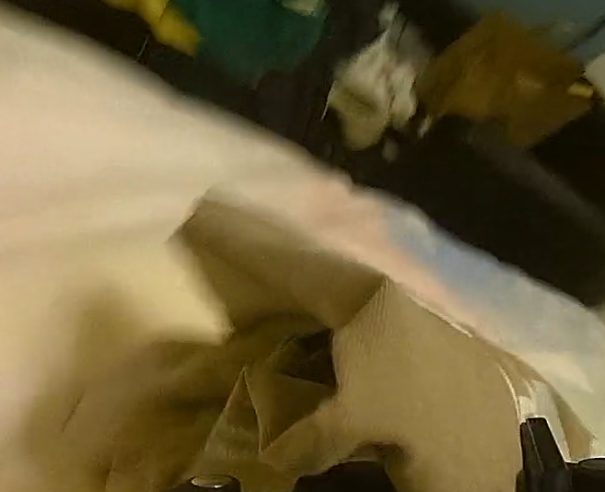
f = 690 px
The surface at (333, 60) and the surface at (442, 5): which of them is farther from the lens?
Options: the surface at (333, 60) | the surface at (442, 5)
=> the surface at (442, 5)
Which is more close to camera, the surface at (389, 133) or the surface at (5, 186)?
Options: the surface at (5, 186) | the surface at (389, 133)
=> the surface at (5, 186)
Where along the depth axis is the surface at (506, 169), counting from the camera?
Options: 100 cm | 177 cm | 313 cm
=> 100 cm
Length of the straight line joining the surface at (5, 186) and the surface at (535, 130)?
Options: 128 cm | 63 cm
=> 128 cm
